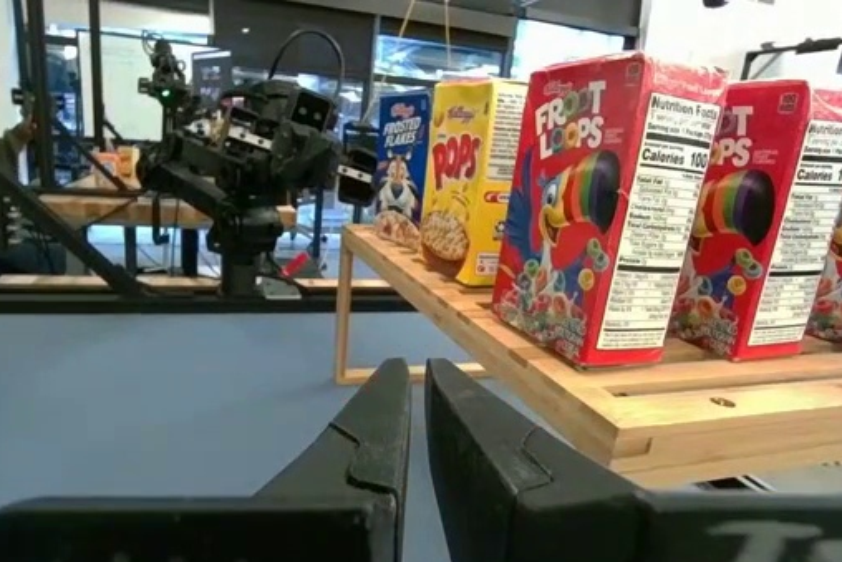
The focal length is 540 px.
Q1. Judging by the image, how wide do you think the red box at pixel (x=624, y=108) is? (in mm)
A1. 79 mm or so.

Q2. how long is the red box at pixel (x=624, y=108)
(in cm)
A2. That's around 12.3 cm.

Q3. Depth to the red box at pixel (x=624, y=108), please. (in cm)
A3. 20.6 cm, roughly.

